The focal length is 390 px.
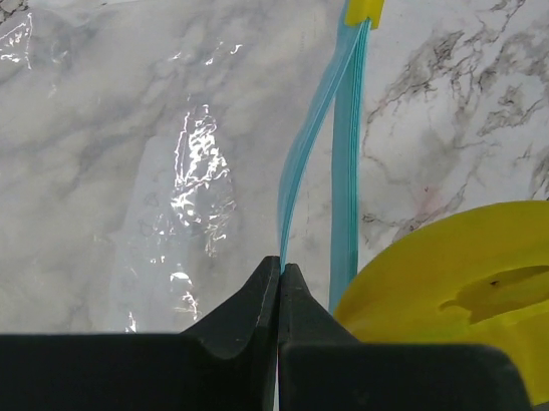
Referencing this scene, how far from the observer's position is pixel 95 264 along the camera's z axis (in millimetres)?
305

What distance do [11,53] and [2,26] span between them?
0.017m

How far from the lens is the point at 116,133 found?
303 mm

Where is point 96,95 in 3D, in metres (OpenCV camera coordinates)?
(-0.130, -0.080, 0.297)

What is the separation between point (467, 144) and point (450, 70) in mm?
74

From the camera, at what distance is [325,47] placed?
34.1 cm

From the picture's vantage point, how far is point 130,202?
30.8 centimetres

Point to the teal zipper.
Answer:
(345, 178)

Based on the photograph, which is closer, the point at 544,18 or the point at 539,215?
the point at 539,215

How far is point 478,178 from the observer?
1.293 ft

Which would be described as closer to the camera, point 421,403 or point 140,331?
point 421,403

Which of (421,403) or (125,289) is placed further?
(125,289)

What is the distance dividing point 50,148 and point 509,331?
0.304 m

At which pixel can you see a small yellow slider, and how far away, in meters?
[364,3], 0.130 meters

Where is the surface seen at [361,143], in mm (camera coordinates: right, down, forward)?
(79, -55, 354)

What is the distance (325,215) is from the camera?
352mm

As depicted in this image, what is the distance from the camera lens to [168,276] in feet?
1.048

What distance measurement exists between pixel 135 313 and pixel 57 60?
0.195 meters

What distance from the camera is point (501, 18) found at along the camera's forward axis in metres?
0.387
